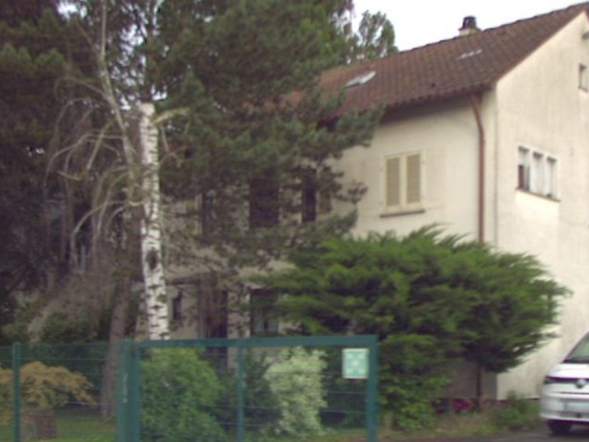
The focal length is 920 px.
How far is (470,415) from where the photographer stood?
16081 millimetres

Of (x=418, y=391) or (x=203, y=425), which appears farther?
(x=418, y=391)

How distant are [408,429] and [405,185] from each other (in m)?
6.79

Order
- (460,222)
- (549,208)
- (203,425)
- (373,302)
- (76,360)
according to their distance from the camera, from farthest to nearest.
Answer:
(76,360) > (549,208) > (460,222) > (373,302) > (203,425)

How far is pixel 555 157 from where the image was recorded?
70.1 ft

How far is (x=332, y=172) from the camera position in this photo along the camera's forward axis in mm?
21897

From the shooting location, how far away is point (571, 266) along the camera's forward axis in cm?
2162

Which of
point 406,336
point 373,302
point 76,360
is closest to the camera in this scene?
point 406,336

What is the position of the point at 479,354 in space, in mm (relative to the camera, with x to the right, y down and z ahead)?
(3406, 2375, 16753)

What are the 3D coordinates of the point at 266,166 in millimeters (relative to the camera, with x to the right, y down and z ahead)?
(-523, -953, 17214)

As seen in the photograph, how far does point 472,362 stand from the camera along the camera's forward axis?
16.7 metres

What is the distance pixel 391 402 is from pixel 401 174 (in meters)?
6.65

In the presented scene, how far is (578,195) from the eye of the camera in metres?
22.2

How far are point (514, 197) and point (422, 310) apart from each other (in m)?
5.66

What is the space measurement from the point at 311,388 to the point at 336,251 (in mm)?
2699

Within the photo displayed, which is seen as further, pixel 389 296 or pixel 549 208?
pixel 549 208

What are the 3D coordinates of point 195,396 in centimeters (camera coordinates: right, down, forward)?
(-140, 242, 1282)

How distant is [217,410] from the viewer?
12855 millimetres

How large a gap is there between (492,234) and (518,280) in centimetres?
349

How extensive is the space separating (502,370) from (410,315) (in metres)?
2.74

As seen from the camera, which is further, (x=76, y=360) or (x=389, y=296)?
(x=76, y=360)

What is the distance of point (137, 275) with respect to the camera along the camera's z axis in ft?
55.3

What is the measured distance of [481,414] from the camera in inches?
721
